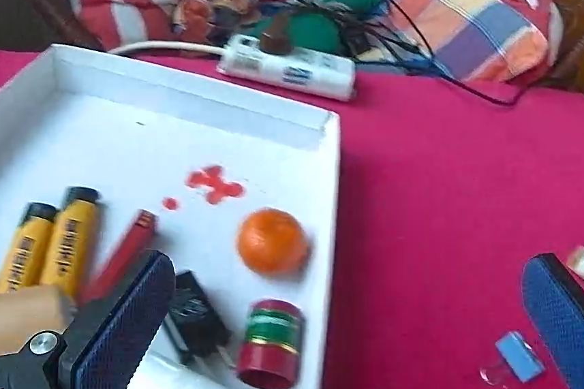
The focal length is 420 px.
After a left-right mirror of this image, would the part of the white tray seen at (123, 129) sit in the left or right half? right
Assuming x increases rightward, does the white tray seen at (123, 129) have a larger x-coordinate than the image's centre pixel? no
